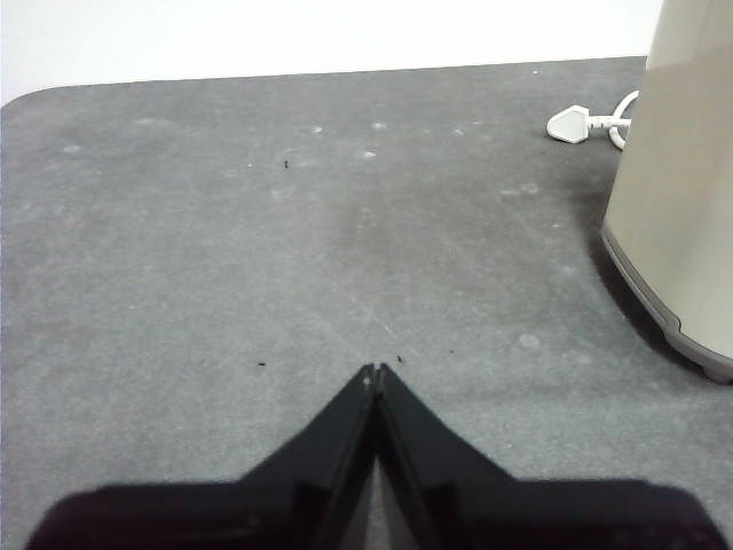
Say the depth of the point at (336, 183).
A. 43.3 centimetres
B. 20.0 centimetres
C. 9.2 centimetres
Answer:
A
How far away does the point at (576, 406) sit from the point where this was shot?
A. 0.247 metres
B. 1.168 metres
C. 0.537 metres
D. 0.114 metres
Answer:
A
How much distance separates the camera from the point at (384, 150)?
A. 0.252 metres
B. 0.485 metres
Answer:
B
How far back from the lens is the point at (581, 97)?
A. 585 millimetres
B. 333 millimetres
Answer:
A
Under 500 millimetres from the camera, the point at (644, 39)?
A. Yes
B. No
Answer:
B
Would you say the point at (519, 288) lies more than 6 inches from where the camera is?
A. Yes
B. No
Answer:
A
